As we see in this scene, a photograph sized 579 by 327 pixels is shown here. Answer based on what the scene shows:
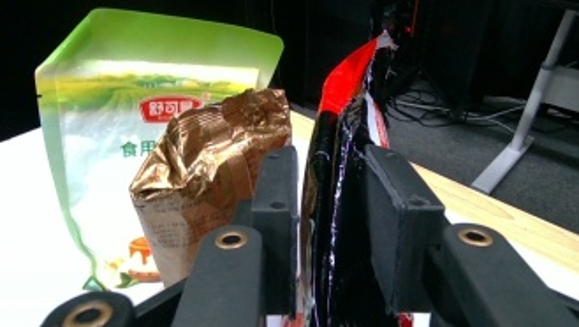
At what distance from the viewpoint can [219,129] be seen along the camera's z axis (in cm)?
17.9

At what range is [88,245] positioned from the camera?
0.840ft

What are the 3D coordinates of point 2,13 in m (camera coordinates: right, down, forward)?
(-0.743, -0.390, 0.983)

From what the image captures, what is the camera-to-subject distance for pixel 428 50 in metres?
1.901

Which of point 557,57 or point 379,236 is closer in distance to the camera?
point 379,236

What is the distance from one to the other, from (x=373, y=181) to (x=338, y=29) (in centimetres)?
158.6

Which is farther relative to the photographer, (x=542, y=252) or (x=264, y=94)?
(x=542, y=252)

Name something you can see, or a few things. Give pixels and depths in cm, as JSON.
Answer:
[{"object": "gold bag", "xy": [212, 173], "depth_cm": 17.2}]

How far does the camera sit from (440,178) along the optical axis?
44.5cm

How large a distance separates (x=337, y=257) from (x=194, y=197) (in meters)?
0.093

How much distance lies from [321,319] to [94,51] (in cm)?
21.6

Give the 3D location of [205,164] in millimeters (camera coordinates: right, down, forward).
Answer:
(-38, 0, 171)

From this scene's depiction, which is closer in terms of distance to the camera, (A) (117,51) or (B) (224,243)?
(B) (224,243)

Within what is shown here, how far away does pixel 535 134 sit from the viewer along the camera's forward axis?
167.8 cm

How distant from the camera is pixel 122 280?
254mm

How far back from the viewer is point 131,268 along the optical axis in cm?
25.5

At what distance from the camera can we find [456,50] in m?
1.613

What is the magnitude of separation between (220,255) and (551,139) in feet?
6.441
